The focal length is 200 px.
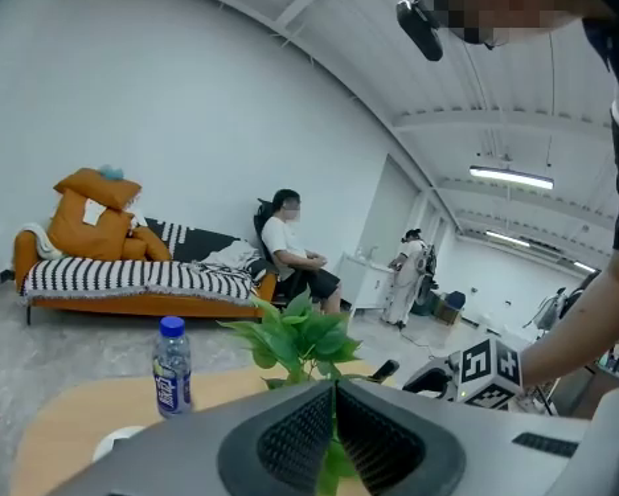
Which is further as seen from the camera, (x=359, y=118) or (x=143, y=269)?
(x=359, y=118)

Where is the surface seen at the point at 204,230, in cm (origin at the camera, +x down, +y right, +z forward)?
(-16.8, -91.3, 168.9)

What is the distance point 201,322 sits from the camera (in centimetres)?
139.3

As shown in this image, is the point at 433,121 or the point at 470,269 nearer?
the point at 433,121

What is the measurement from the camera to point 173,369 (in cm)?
26.6

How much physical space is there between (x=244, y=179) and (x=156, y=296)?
125.3 cm

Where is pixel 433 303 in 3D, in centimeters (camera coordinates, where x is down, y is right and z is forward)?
(118.9, 278.7, 389.4)

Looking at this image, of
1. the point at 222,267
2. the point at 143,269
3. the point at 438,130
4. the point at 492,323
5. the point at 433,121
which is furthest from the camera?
the point at 492,323

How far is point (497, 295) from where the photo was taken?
3817 mm

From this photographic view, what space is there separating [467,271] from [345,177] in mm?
4731

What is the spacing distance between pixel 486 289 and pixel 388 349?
454.9 centimetres

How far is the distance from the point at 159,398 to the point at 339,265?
8.545ft

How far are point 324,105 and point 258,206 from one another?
4.530 feet

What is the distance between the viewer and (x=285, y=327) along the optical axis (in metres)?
0.280

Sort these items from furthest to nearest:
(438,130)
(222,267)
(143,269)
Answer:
(438,130)
(222,267)
(143,269)

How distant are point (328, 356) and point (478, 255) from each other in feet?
20.544

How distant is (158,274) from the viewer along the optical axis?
1100 millimetres

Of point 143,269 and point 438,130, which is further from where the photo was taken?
point 438,130

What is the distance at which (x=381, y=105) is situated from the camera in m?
2.323

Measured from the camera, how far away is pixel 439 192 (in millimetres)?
3806

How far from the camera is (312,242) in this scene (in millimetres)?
2425

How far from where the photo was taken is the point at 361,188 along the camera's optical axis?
2.693 meters

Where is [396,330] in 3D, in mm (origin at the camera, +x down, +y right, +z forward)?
(1118, 1197, 2454)
